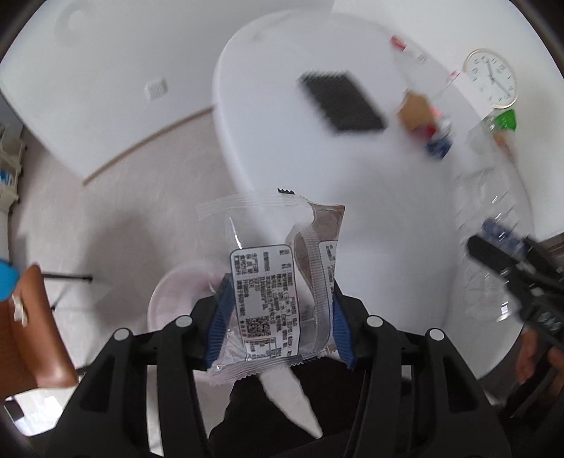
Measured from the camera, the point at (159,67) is 0.648m away.
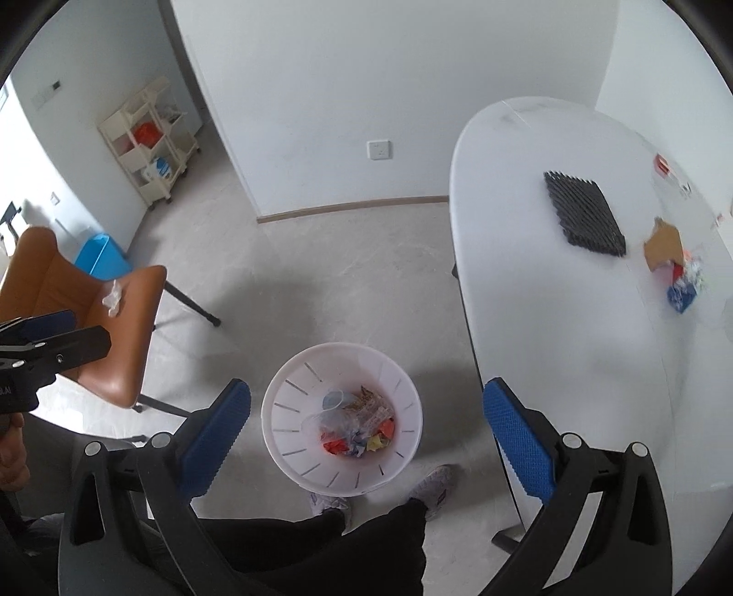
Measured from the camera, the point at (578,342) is 0.208m away.
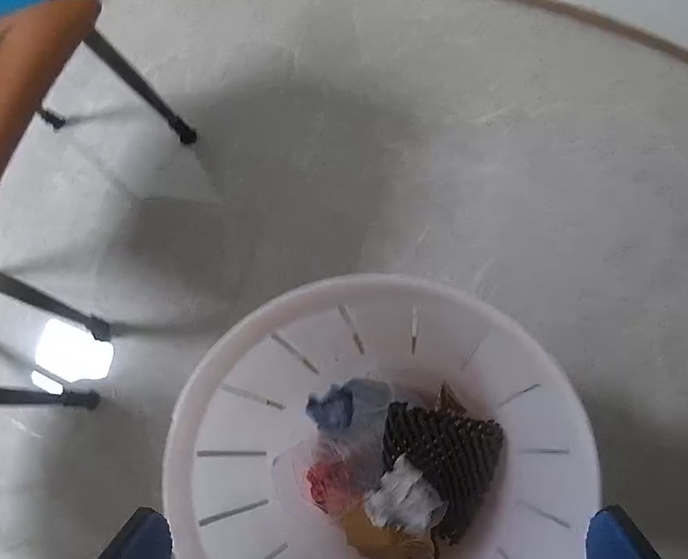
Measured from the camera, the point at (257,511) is 0.351m away.
